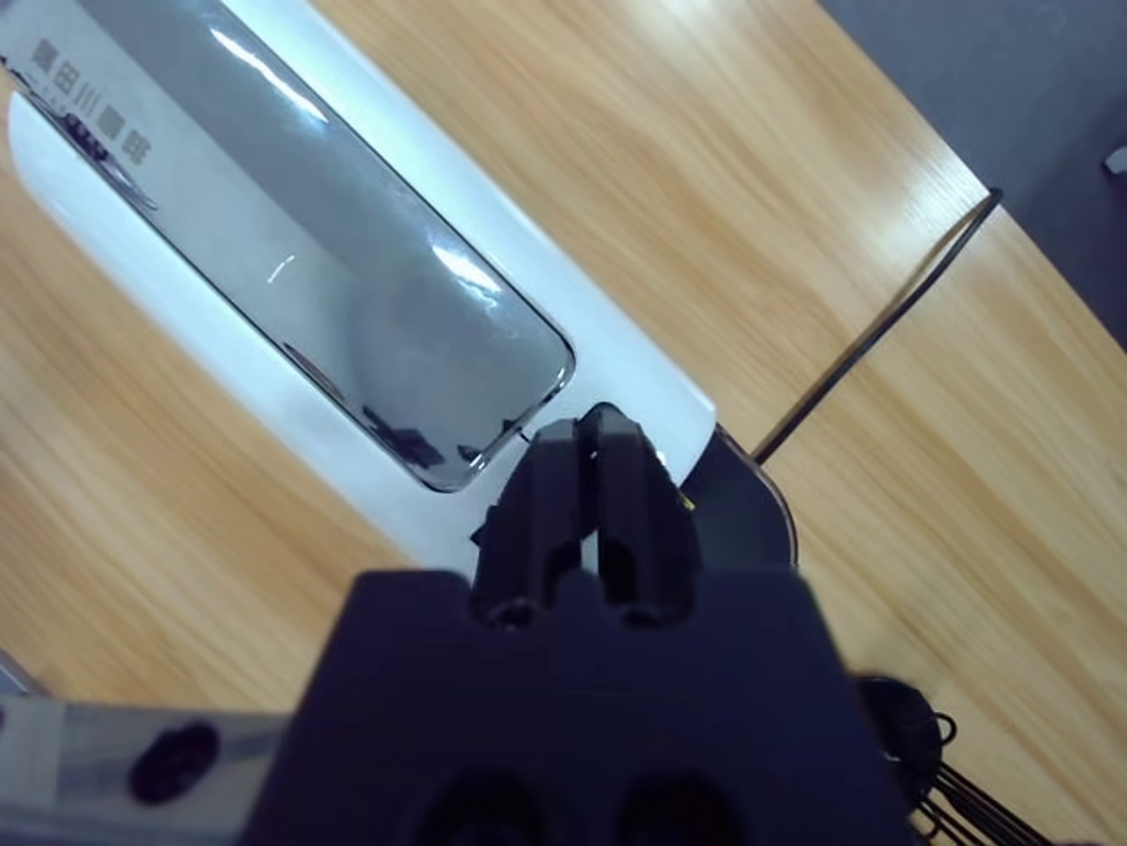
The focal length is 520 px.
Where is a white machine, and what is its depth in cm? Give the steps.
Pixel: (259, 189)
Edge pixels: (210, 371), (446, 136)
Size in pixels = sqrt((446 - 210)**2 + (371 - 136)**2) = 333 px
Real size ~ 8.6 cm
Distance from the camera = focal length * real size / size in pixels = 520 * 8.6 / 333 = 13.4 cm
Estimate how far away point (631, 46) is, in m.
0.35
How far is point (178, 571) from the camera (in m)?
0.32
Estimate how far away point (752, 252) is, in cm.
35.6
